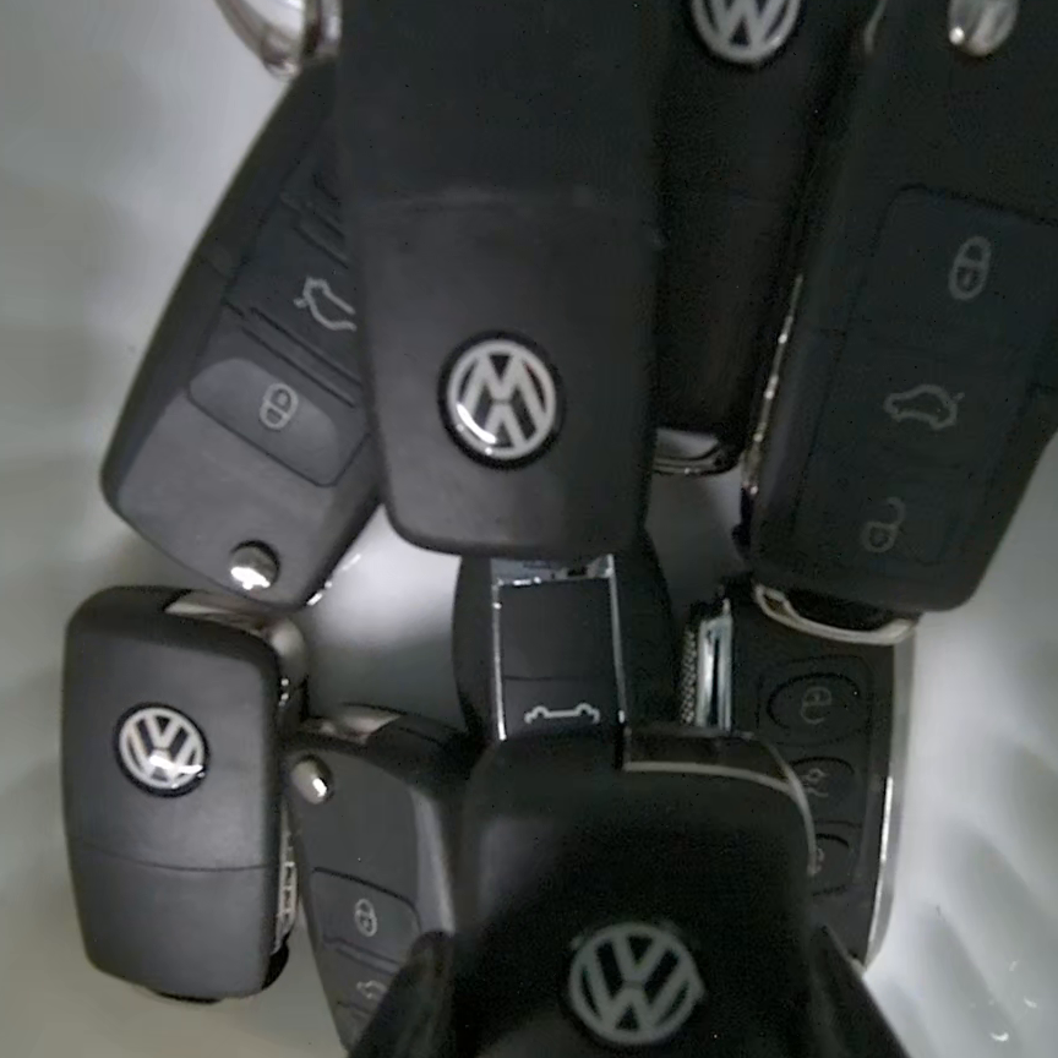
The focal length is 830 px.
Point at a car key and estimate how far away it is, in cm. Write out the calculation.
Position in the image: (180, 676)
Edges: (170, 996), (187, 592)
Apparent size = √((187 - 170)² + (996 - 592)²) = 404 px
Real size ≈ 6.3 cm
Depth = focal length · real size / apparent size = 830 · 6.3 / 404 = 12.9 cm
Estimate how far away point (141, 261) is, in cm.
11.6
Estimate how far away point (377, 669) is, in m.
0.137
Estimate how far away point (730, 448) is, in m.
0.106
